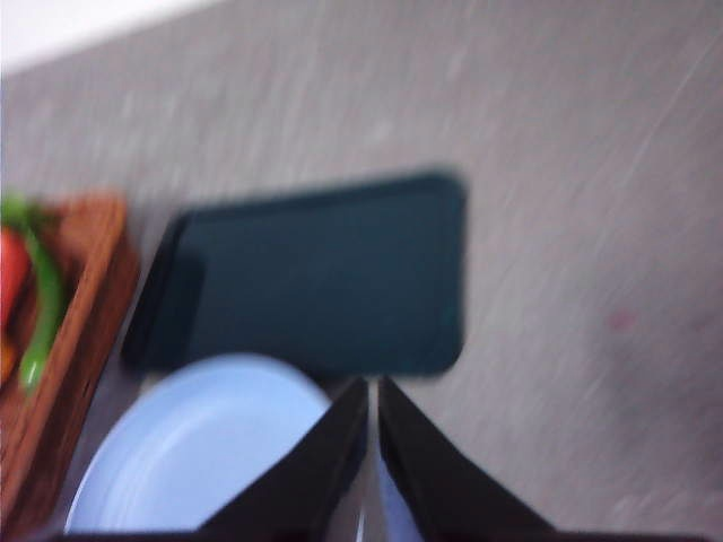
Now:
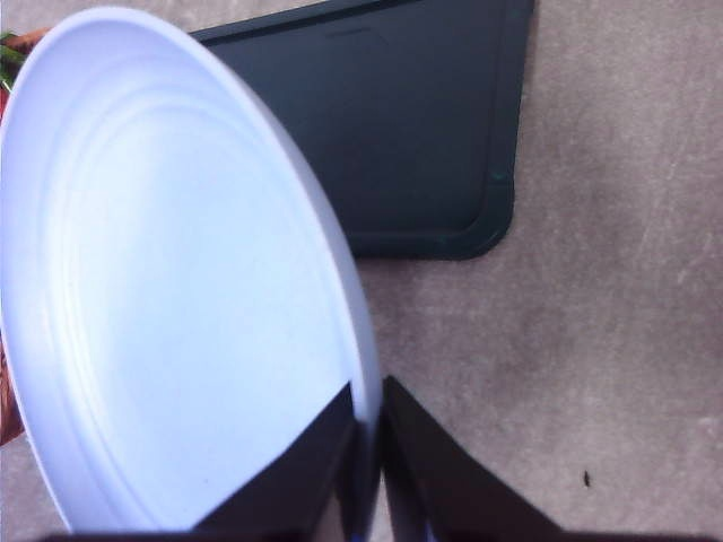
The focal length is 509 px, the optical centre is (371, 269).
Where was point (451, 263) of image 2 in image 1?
[417, 383]
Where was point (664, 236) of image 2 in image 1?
[571, 358]
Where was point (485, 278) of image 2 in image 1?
[444, 393]
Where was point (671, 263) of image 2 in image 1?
[578, 378]
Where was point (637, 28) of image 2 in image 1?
[539, 217]
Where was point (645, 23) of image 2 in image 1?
[544, 213]
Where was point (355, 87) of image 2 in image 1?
[339, 249]
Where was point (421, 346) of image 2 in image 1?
hidden
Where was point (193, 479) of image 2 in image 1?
out of view
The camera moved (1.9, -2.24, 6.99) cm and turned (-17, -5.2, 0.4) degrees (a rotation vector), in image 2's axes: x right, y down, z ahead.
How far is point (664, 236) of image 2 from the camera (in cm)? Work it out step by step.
Same point in image 1: (571, 358)
Lens distortion: small
Without the rotation = (571, 358) rotated by (17, 5.2, -0.4) degrees = (625, 205)
Parallax in x = 625 - 664 = -39 px
Pixels from centre = 625 - 371 = 254 px
Depth = (focal length × move right - pixels from centre × move ahead) / parallax = (509 × 1.9 - 254 × 6.99) / (-39) = (967.1 - 1775.46) / (-39) = -808.36 / (-39) = 20.7 cm
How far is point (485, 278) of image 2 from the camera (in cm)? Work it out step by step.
Same point in image 1: (444, 393)
Lens distortion: small
Without the rotation = (444, 393) rotated by (17, 5.2, -0.4) degrees = (490, 240)
Parallax in y = 240 - 278 = -38 px
Pixels from centre = 240 - 269 = -29 px
Depth = (focal length × move down - pixels from centre × move ahead) / parallax = (509 × (-2.24) - (-29) × 6.99) / (-38) = (-1140.16 - (-202.71)) / (-38) = -937.45 / (-38) = 24.7 cm
